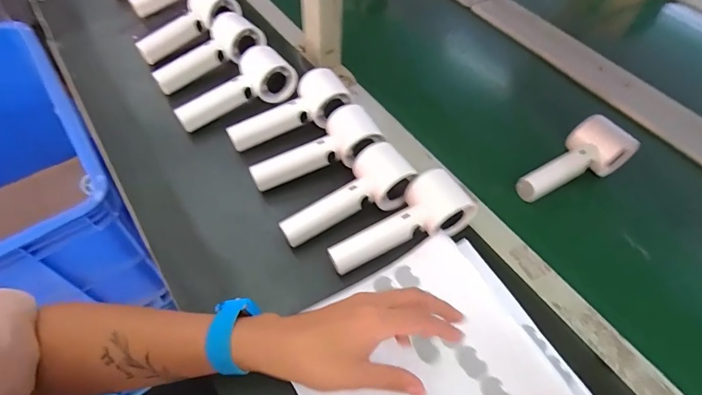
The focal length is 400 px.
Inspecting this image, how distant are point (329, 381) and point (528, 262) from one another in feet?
0.85

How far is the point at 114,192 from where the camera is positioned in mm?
548

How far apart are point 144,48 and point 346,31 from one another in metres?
0.38

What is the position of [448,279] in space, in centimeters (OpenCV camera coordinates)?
(9.9, 8.4, 40.6)

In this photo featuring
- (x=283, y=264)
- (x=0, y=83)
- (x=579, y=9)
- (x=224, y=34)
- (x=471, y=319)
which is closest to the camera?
(x=471, y=319)

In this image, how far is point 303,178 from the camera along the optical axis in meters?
0.48

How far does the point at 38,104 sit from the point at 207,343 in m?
0.79

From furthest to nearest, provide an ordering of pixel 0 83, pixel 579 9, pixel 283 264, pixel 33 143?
pixel 579 9 → pixel 33 143 → pixel 0 83 → pixel 283 264

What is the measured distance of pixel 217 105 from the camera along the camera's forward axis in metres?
0.52

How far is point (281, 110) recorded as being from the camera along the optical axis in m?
0.50

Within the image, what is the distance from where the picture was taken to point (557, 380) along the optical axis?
0.34 m

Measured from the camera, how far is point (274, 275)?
1.458ft

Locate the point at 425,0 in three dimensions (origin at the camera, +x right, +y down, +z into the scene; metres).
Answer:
(0.143, -0.378, 0.765)

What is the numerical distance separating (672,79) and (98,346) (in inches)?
53.06

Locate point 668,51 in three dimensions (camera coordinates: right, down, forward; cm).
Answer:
(80.3, -37.0, 101.3)

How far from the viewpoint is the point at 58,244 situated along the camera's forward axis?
53.3 centimetres

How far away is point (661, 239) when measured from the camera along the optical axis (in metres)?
0.50

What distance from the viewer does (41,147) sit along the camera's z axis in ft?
2.94

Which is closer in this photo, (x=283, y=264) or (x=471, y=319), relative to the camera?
(x=471, y=319)

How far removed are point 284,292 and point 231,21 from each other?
16.07 inches

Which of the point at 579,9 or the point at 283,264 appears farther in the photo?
the point at 579,9

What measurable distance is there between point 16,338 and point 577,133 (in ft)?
1.95

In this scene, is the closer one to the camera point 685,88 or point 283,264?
point 283,264
